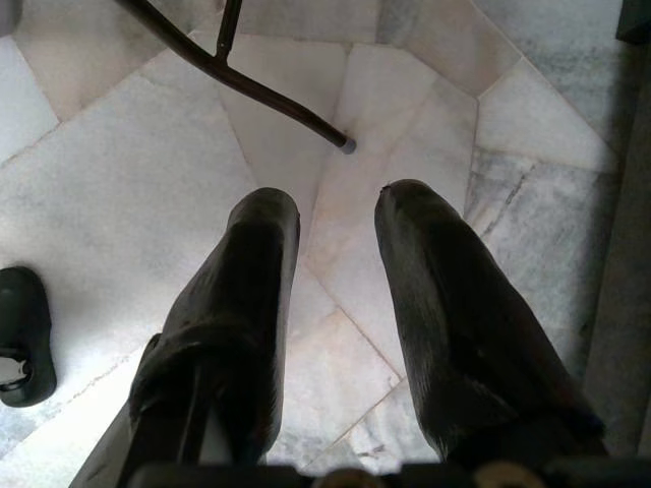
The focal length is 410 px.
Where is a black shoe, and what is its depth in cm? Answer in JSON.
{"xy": [20, 337], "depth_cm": 54.6}
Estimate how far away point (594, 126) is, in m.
0.704
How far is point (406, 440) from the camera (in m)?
0.667
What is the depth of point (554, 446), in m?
0.072
